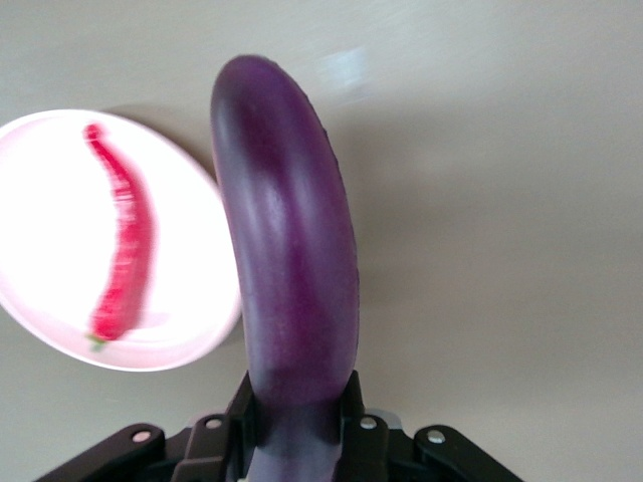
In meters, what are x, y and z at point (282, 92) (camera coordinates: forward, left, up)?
(0.109, 0.012, 0.043)

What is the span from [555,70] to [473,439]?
0.957ft

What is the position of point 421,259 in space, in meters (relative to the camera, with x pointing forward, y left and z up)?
(0.276, -0.069, -0.010)

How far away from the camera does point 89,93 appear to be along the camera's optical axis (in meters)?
0.25

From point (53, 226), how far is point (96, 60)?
0.12m

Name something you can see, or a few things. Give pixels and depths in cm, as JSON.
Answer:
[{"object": "red chili", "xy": [126, 242], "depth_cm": 27.9}, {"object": "eggplant", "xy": [292, 261], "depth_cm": 11.3}, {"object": "pink plate", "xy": [40, 231], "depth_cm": 28.8}]

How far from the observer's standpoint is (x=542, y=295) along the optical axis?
27.8 centimetres

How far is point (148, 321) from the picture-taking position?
1.016 feet

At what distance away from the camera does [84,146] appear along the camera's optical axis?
0.26 metres

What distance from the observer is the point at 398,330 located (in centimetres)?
30.1

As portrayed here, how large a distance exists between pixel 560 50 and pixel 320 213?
0.20 m

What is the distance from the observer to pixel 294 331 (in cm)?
12.1

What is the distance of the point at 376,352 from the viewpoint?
0.31 meters

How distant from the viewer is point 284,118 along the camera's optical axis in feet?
0.35

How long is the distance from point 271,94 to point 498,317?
0.25m

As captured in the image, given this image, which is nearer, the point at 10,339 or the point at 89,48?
the point at 89,48

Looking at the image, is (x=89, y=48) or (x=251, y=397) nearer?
(x=251, y=397)

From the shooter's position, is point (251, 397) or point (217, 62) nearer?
point (251, 397)
